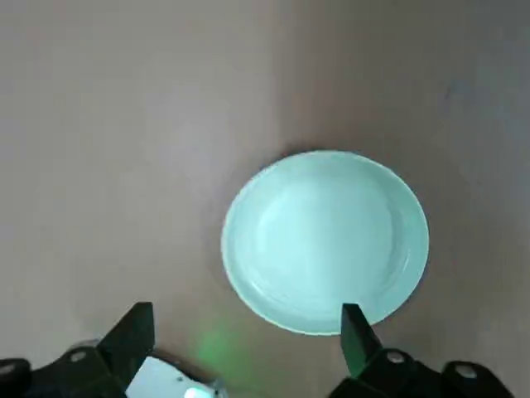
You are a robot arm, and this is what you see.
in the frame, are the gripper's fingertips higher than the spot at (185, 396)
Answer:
Yes
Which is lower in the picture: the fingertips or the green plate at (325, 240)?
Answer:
The fingertips
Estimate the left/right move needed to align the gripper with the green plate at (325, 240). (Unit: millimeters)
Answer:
Right 65 millimetres
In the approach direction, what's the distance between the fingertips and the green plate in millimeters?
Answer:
About 166 millimetres
